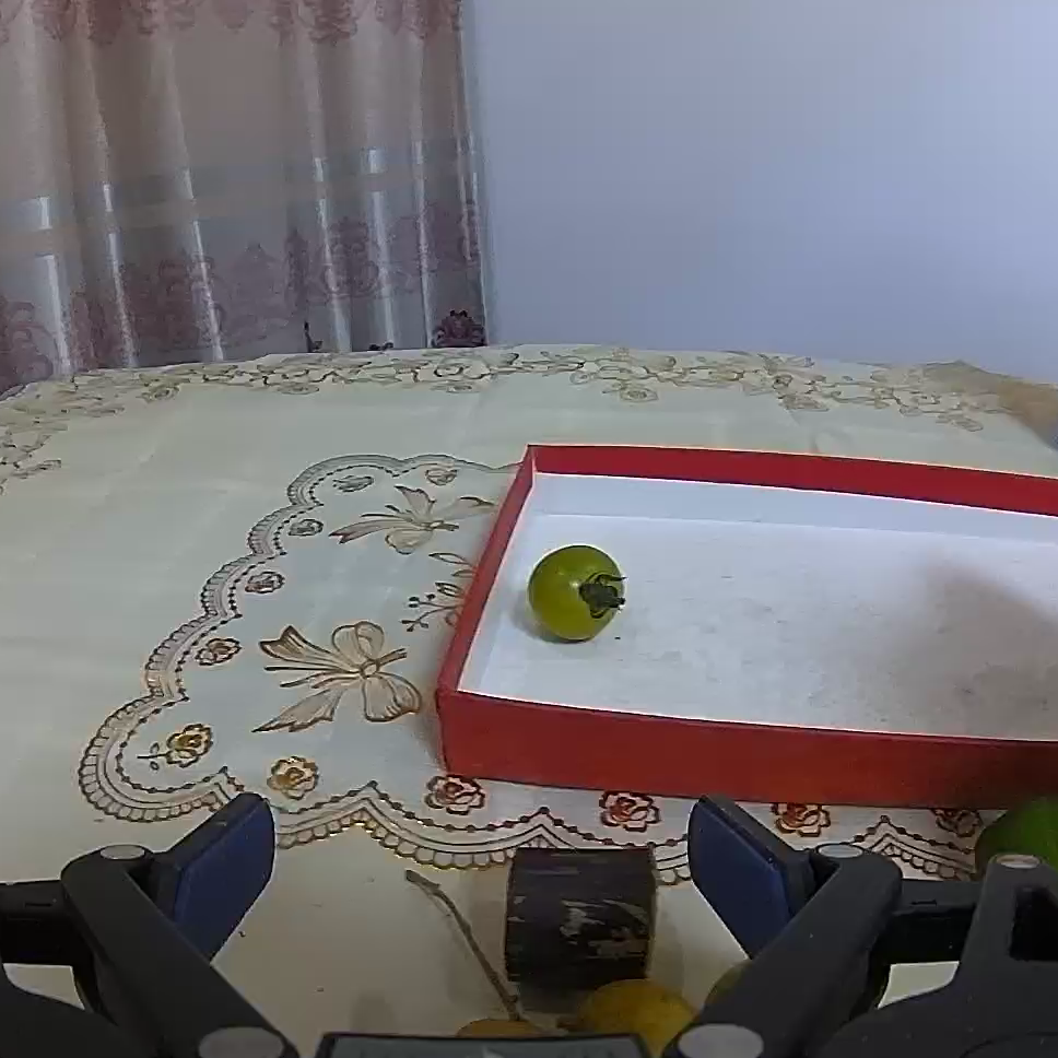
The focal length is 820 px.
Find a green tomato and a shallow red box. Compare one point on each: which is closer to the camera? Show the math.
Green tomato: pixel (575, 592), depth: about 28.4 cm
Shallow red box: pixel (851, 754), depth: about 21.1 cm
Compare the depths: 21.1 < 28.4
Closer: shallow red box
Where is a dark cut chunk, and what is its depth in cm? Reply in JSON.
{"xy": [580, 924], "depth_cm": 17.0}
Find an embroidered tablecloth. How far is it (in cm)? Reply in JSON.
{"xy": [54, 585], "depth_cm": 36.3}
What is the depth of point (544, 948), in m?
0.171
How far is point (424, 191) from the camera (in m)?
1.223
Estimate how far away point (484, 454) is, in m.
0.458
